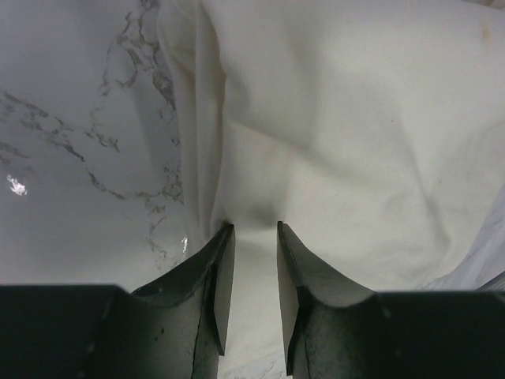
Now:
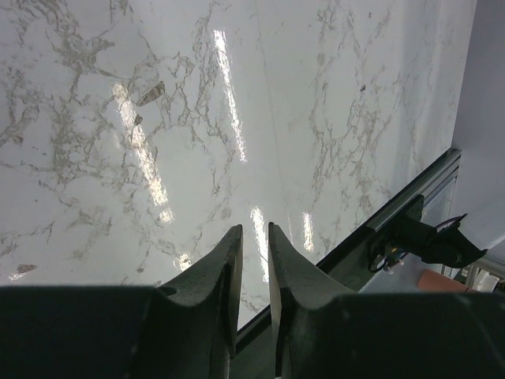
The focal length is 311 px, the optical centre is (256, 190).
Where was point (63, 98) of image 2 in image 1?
hidden
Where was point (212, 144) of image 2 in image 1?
hidden
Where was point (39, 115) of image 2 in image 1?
hidden
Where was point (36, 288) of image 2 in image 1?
on the gripper
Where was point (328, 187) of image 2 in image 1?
hidden
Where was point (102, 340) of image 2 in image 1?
on the gripper
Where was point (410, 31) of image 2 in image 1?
out of view
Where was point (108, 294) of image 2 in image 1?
on the gripper
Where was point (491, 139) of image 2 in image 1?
out of view
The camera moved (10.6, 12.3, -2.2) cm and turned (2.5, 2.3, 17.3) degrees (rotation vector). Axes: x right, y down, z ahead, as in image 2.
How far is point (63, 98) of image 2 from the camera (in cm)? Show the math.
In image 1: hidden, so can't triangulate
Depth ≈ 19.4 cm
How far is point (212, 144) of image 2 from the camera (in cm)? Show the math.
In image 1: hidden, so can't triangulate
Depth ≈ 27.7 cm
